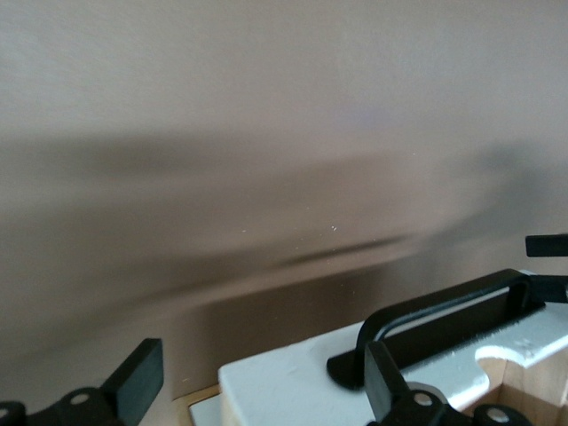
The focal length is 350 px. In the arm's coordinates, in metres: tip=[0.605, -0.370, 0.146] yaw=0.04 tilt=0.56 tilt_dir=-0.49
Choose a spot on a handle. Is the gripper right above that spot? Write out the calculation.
Handle: at (443, 316)
Going straight down, the gripper lands at: (188, 236)
Offset right in the image ≈ 0.146 m
Offset up in the image ≈ -0.043 m
Image right, in the arm's axes = (cos(yaw), sin(yaw)) = (cos(0.04), sin(0.04)) = (0.999, 0.040)
Image up, in the arm's axes = (-sin(yaw), cos(yaw)) = (-0.040, 0.999)
Move = offset right × image right + offset up × image up = 0.146 × (0.999, 0.040) + (-0.043) × (-0.040, 0.999) = (0.148, -0.037) m
New position = tip + move = (0.605, -0.370) + (0.148, -0.037) = (0.753, -0.407) m
Distance to move = √(0.148² + (-0.037)²) = 0.153 m
Lined up (within 0.02 m)? 0.153 ≥ 0.02, so no
